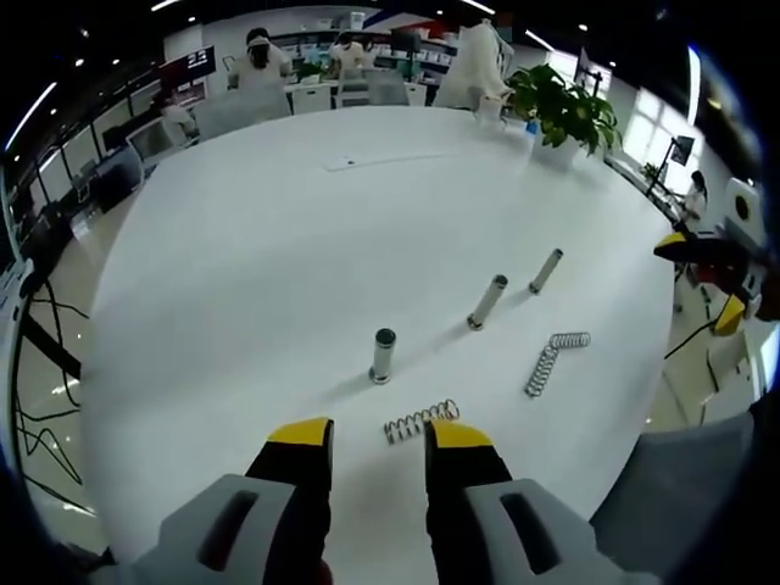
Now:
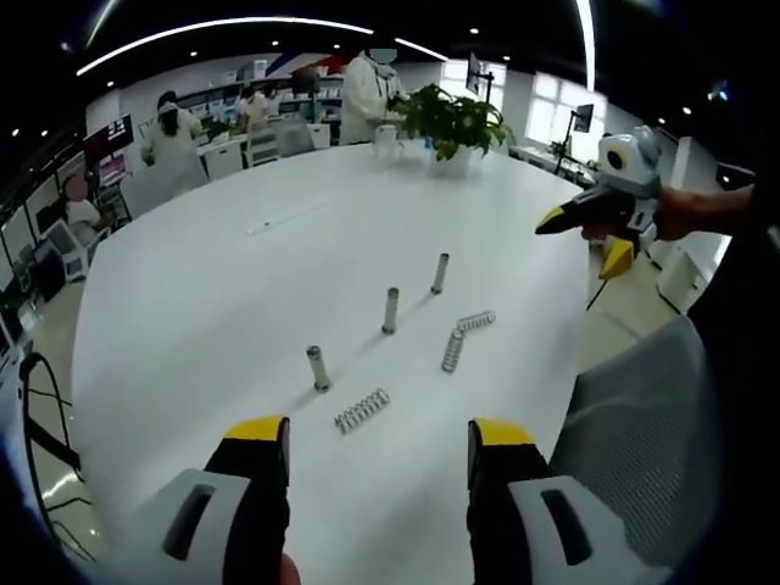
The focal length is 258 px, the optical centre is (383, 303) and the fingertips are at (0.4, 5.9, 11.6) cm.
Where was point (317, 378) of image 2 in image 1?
[376, 364]
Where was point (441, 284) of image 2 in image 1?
[543, 284]
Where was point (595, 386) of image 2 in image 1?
[652, 454]
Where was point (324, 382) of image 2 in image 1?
[384, 372]
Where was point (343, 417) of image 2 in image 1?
[395, 425]
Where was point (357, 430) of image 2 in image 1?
[408, 443]
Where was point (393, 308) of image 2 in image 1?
[492, 299]
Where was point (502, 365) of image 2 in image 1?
[585, 403]
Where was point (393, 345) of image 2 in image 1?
[475, 344]
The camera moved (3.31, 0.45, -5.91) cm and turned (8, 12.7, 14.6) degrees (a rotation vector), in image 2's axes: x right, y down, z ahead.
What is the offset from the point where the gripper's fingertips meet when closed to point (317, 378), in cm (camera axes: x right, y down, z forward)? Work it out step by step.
Match in image 1: (376, 364)
Lens distortion: small
Without the rotation = (376, 364) rotated by (-8, -12.7, -14.6) degrees = (338, 413)
Parallax in y = 413 - 378 = 35 px
Pixels from centre = 413 - 303 = 110 px
Depth = (focal length × move down - pixels from centre × move ahead) / parallax = (258 × 0.45 - 110 × (-5.91)) / 35 = (116.1 - (-650.1)) / 35 = 766.2 / 35 = 21.9 cm
Right of the camera ≈ -5.9 cm
Down from the camera ≈ 6.7 cm
Offset = (right, down, depth) - fingertips = (-5.9, 6.7, 21.9) - (0.4, 5.9, 11.6) = (-6.3, 0.8, 10.3) cm
Between the fingers? no
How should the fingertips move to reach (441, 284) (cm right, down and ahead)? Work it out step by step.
Match in image 1: (543, 284)
Lens distortion: too large to triangulate
Depth ≈ 33.3 cm
Right of the camera ≈ 7.7 cm
Down from the camera ≈ -2.6 cm
Offset = (right, down, depth) - fingertips = (7.7, -2.6, 33.3) - (0.4, 5.9, 11.6) = (7.3, -8.5, 21.7) cm
Between the fingers? no
